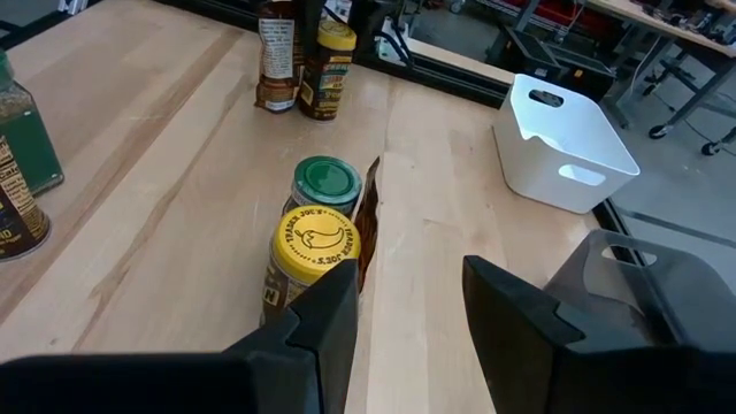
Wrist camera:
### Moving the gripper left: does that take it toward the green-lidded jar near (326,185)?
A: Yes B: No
A

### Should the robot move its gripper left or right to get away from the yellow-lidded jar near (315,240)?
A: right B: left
A

